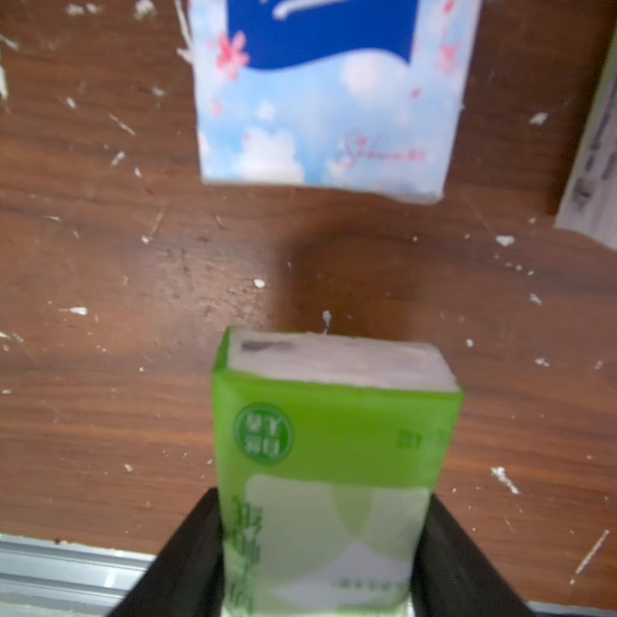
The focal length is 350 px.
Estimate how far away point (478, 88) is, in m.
0.088
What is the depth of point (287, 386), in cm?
6.6
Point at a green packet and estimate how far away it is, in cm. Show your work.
Position in the image: (333, 427)
Edge pixels: (217, 472), (440, 472)
Span in pixels = 440 − 217 = 223 px
Real span ≈ 4.6 cm
Depth = focal length × real span ÷ span in pixels = 350 × 4.6 ÷ 223 = 7.2 cm
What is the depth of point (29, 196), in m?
0.110
